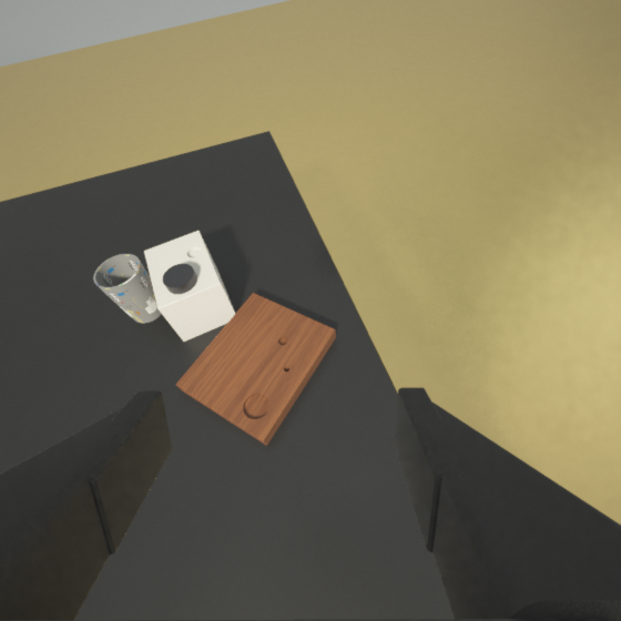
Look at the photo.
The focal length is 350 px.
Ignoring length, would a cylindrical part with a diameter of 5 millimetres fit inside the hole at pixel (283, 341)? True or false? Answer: True
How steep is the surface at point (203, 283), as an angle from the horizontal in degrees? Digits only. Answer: 3
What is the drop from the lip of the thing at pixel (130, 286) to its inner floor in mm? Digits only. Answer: 68
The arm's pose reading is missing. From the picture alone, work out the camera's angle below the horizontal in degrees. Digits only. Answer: 54
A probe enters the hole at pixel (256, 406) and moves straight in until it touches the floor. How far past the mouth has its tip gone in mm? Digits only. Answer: 4
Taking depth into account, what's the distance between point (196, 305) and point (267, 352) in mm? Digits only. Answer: 94
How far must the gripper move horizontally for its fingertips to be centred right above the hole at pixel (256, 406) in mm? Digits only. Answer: 117
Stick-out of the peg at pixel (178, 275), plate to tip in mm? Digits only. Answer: 11
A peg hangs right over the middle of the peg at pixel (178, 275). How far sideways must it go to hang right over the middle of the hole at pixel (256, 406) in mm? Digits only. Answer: 149
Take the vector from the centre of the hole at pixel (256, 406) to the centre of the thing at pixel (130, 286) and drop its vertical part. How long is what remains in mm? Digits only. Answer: 214
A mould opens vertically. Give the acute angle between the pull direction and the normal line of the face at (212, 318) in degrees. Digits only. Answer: 90
